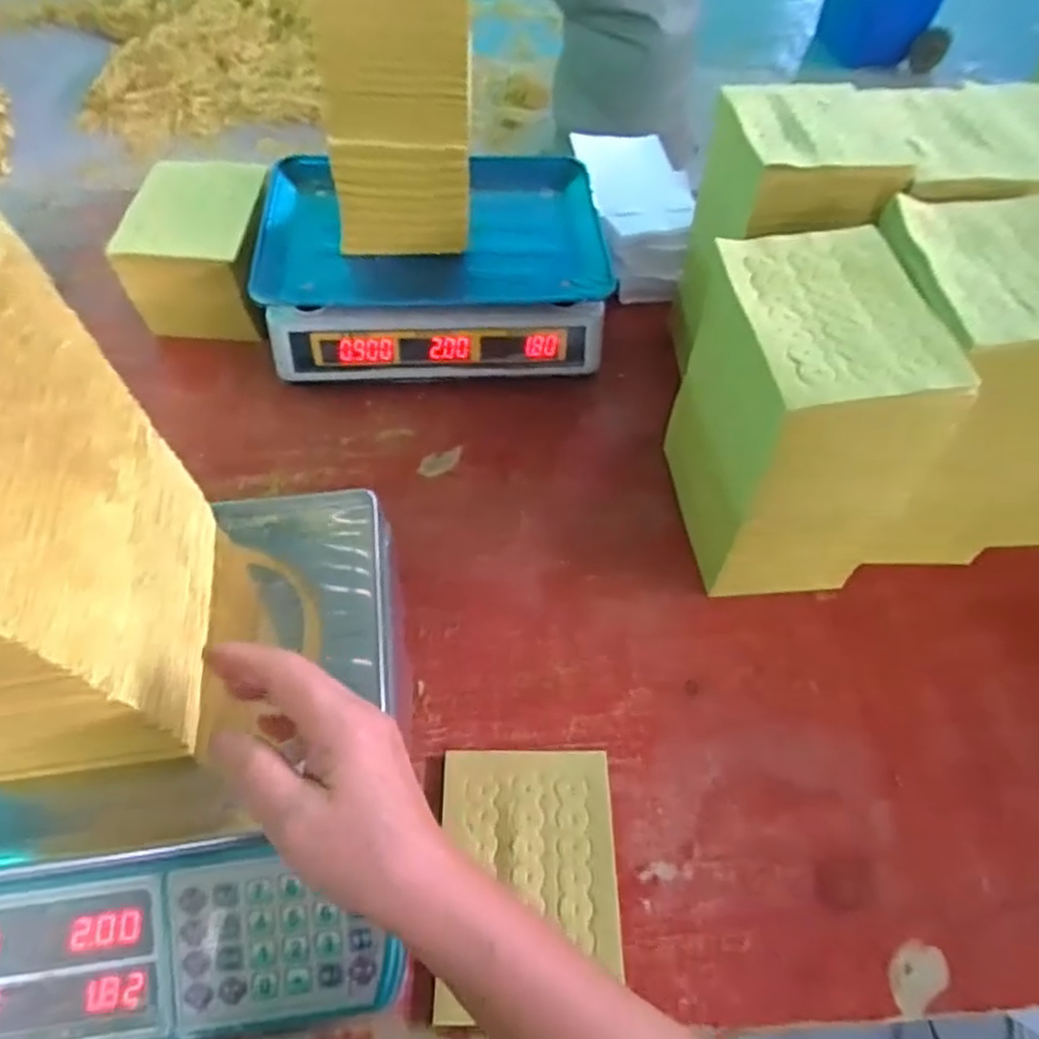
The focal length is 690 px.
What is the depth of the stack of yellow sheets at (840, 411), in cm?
53.6
